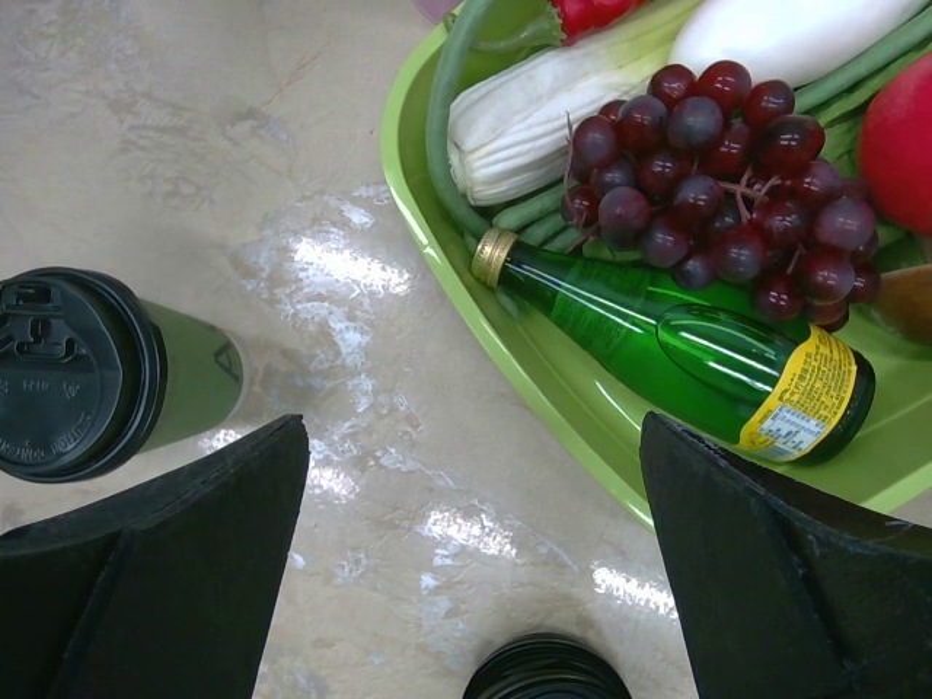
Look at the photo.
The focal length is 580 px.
the tray located at x=889, y=452 horizontal offset from tool tip	0.180 metres right
the black lid located at x=82, y=350 forward distance from tips along the gripper's axis	0.064 metres
distance from camera to the tray located at x=889, y=452	0.246 metres
the black lid located at x=82, y=350 lateral offset from jaws	0.155 metres left
the red fruit located at x=894, y=131 distance (gripper tips)	0.210 metres
